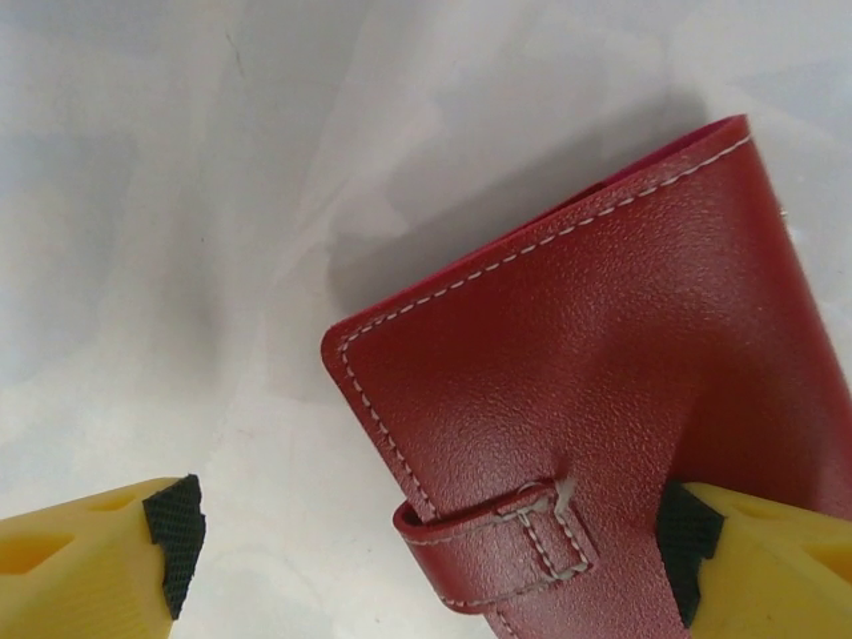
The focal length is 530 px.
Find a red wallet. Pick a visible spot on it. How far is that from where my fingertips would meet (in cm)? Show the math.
Where the fingertips would meet: at (430, 506), depth: about 9.4 cm
Red wallet: at (599, 360), depth: about 8.7 cm
Forward = object depth - fingertip depth = 8.7 - 9.4 = -0.7 cm
Right of the fingertips: about 2.8 cm
Down from the fingertips: about -2.7 cm
Distance = sqrt(forward^2 + right^2 + down^2) = sqrt((-0.7)^2 + 2.8^2 + (-2.7)^2) = 4.0 cm
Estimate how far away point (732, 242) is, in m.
0.080
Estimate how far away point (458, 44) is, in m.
0.086
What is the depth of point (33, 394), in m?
0.123
